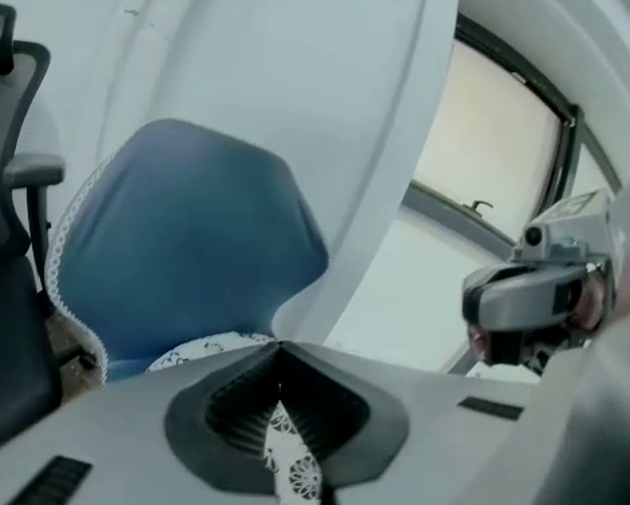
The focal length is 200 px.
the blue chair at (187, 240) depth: 0.250 m
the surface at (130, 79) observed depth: 0.218 m
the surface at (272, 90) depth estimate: 0.429 m
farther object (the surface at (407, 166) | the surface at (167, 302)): the surface at (407, 166)
